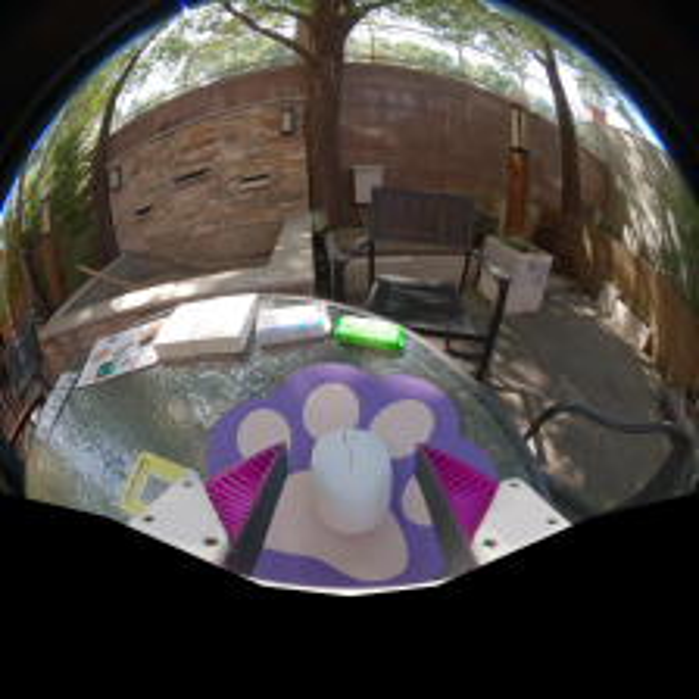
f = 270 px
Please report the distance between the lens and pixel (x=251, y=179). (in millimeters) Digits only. 2328
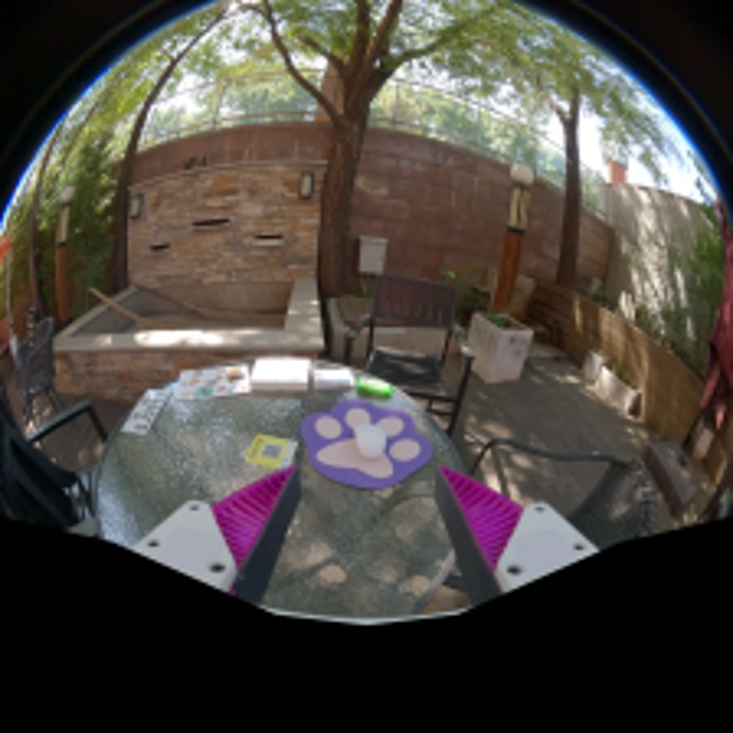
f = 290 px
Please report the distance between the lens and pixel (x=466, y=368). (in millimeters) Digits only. 1231
